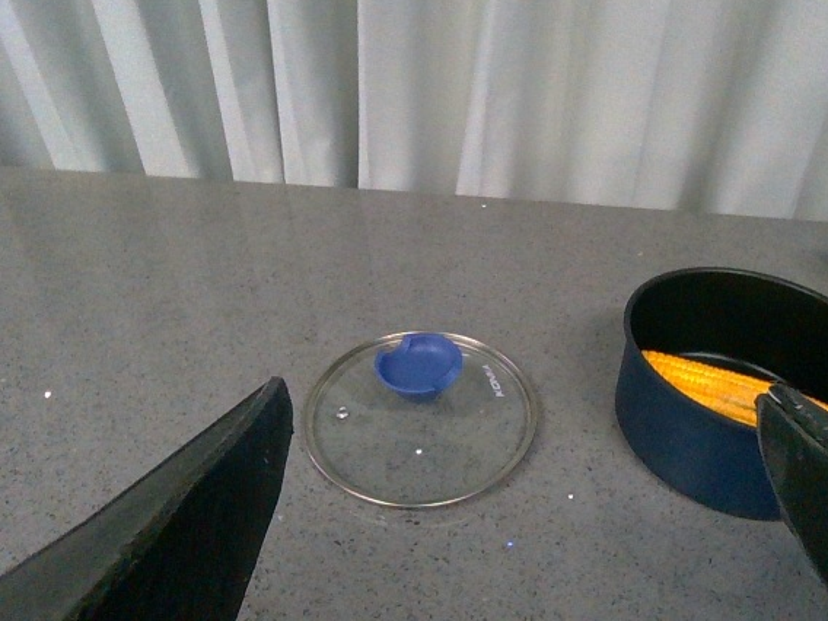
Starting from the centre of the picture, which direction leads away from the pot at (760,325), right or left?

left

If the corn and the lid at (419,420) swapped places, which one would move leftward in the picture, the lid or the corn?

the corn

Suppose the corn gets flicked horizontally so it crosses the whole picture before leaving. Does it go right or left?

left

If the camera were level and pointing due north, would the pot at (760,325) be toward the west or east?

east

